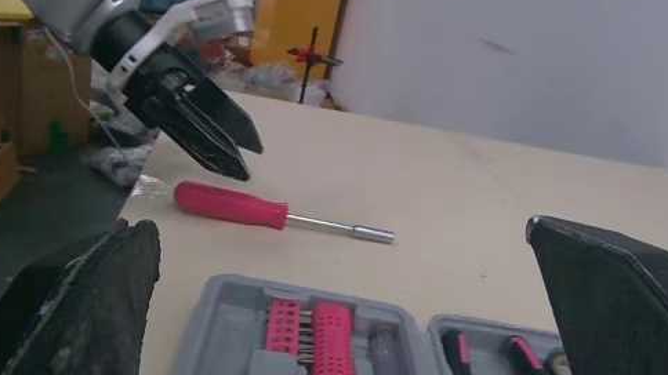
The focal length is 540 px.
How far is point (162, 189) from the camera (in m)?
0.420
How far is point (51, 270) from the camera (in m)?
0.070
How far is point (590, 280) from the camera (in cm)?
8.1
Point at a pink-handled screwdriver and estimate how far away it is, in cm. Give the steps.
Location: (195, 197)
Edges: (173, 193), (392, 242)
Apparent size = √((392 - 173)² + (242 - 193)²) = 224 px
Actual size ≈ 17.1 cm
Distance from the camera = focal length · actual size / apparent size = 540 · 17.1 / 224 = 41.2 cm
